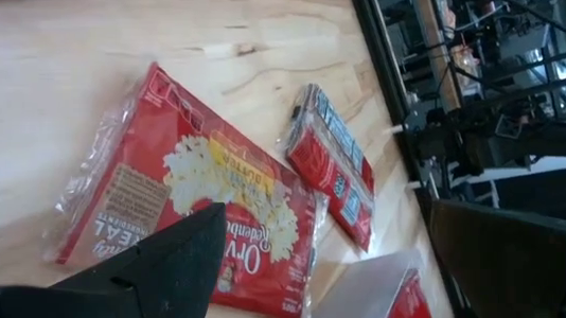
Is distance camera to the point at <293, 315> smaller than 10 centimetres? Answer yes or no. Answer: No.
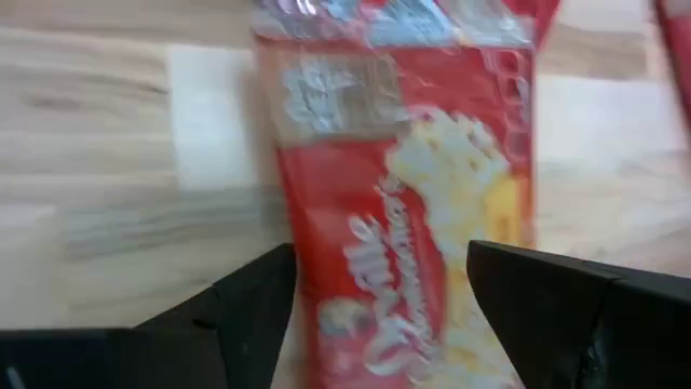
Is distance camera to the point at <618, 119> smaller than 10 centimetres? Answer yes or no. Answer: No.
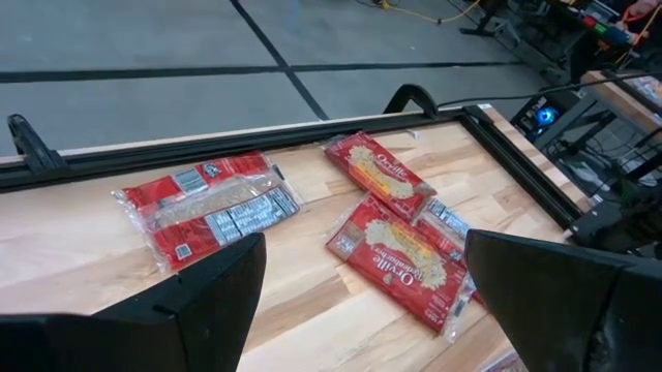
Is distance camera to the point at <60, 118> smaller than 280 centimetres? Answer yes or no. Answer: Yes.
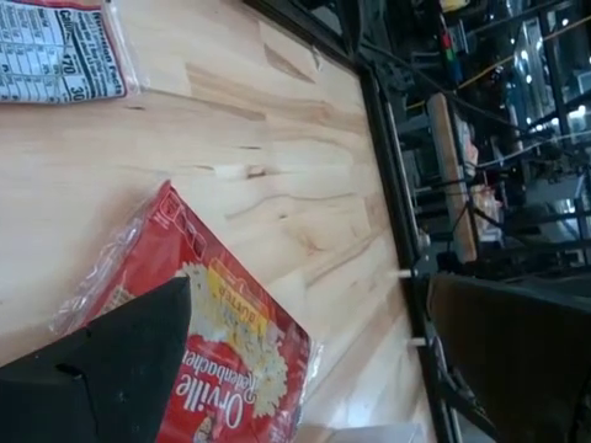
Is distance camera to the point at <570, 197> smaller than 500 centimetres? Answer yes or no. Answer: Yes.
